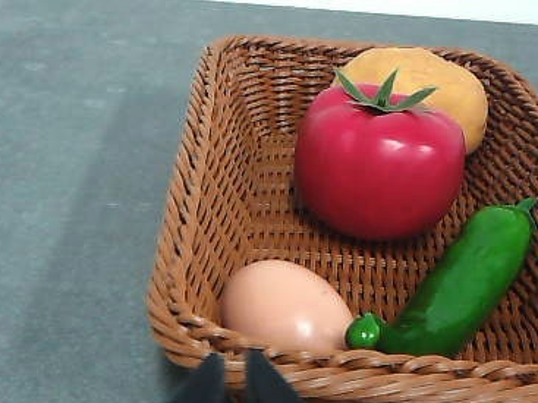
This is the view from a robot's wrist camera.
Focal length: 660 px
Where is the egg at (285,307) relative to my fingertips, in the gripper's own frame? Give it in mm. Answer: Right by 17 millimeters; down by 46 millimeters; forward by 108 millimeters
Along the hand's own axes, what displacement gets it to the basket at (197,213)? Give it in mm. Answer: Left by 16 millimeters; down by 22 millimeters; forward by 143 millimeters
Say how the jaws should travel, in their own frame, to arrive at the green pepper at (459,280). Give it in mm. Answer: Right by 91 millimeters; down by 52 millimeters; forward by 143 millimeters
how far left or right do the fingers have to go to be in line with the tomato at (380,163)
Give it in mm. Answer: Right by 63 millimeters
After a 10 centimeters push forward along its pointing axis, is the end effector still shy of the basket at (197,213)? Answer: Yep
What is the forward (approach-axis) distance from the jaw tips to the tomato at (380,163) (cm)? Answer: 17.8 centimeters
